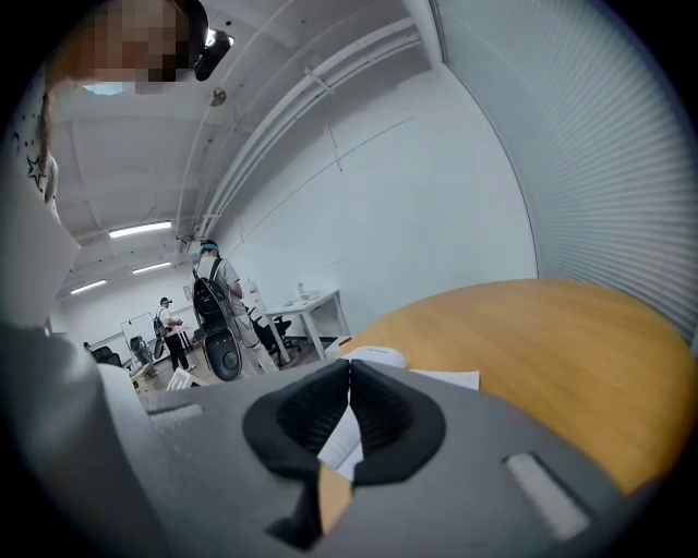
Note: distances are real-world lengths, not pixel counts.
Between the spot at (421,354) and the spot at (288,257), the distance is 7.7 feet.
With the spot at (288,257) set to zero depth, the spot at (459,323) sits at -6.3 feet.
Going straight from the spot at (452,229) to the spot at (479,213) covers 0.9 feet.
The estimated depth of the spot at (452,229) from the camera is 4.2 feet.
